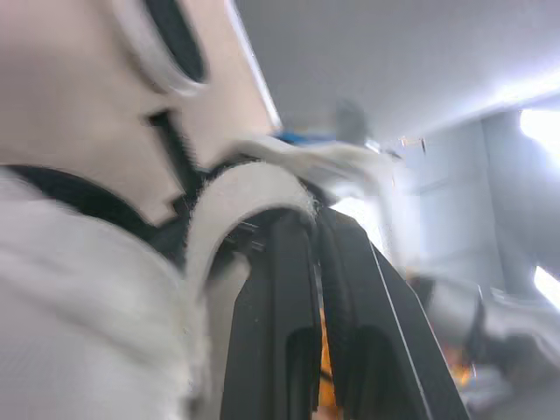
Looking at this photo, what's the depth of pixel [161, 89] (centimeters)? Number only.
27.5

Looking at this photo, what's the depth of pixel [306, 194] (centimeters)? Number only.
8.9

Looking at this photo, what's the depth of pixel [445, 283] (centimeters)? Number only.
33.7

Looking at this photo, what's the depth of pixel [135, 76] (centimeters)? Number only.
24.3

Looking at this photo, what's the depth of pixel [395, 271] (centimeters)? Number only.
6.6

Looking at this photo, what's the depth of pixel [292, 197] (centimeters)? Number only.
8.6

